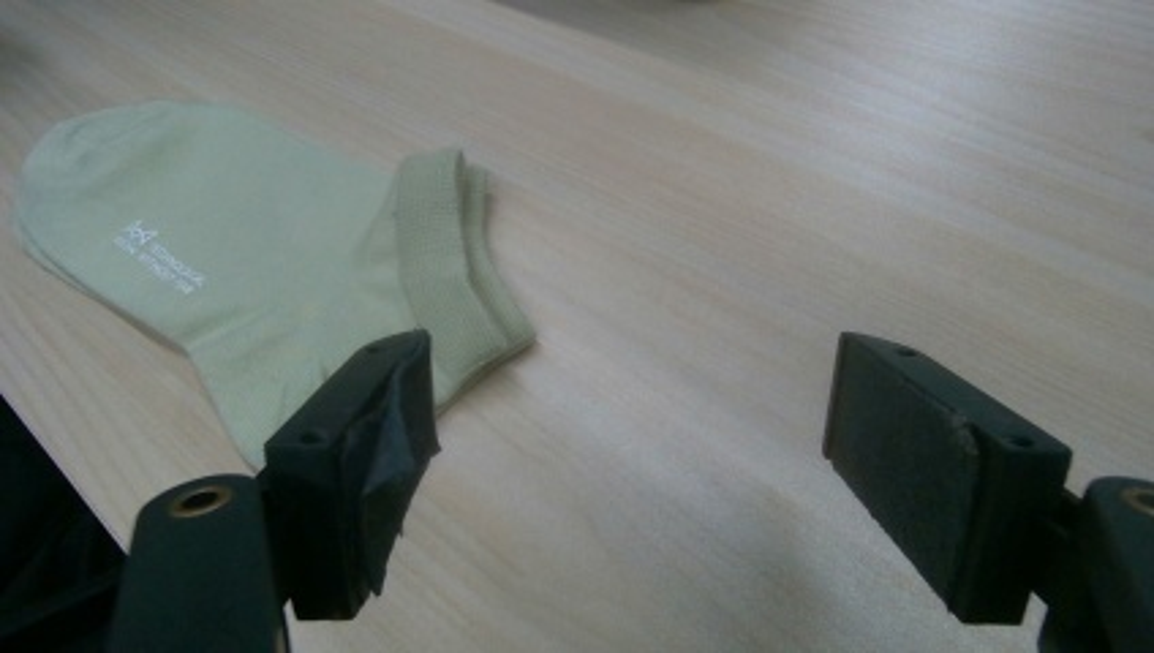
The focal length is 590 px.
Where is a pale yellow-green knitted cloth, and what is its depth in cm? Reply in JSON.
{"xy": [273, 254], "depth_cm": 18.8}
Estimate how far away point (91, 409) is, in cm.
16.5
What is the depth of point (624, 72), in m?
0.215
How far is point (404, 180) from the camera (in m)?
0.187
